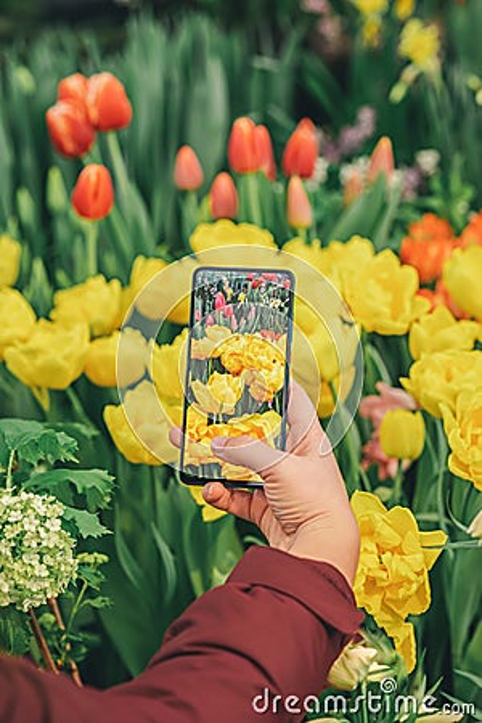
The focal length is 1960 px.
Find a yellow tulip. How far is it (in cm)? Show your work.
Pixel: (394, 567)
Endpoints: (375, 495), (408, 672)
Apparent size = √((408 - 375)² + (672 - 495)²) = 180 px
Physical size ≈ 13.6 cm
Depth = focal length · physical size / apparent size = 1960 · 13.6 / 180 = 148.1 cm
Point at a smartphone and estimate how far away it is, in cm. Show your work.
Pixel: (235, 367)
Endpoints: (219, 481), (251, 269)
Apparent size = √((251 - 219)² + (481 - 269)²) = 214 px
Physical size ≈ 15.4 cm
Depth = focal length · physical size / apparent size = 1960 · 15.4 / 214 = 141.0 cm
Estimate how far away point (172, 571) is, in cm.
166.6
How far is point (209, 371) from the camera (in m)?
1.406
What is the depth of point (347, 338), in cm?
162.7
